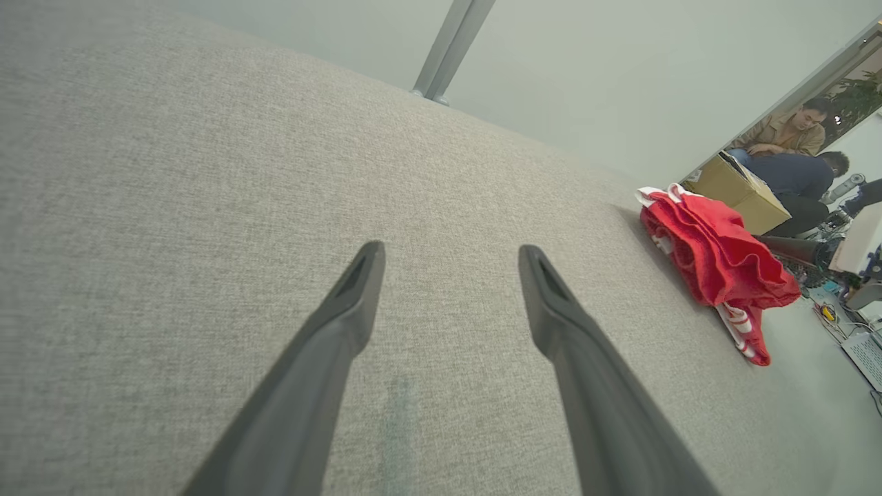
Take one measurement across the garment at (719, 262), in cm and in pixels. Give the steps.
Real size ≈ 7.6 cm
Endpoints: (689, 289), (752, 235)
Size in the image = √((752 - 689)² + (289 - 235)²) = 83 px
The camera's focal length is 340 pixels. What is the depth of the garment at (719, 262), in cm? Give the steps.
Depth = focal length · real size / size in the image = 340 · 7.6 / 83 = 31.1 cm
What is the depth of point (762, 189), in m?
0.989
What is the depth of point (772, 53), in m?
0.731
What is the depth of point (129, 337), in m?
0.107
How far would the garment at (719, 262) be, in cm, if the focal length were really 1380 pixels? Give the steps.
Depth = focal length · real size / size in the image = 1380 · 7.6 / 83 = 126.4 cm
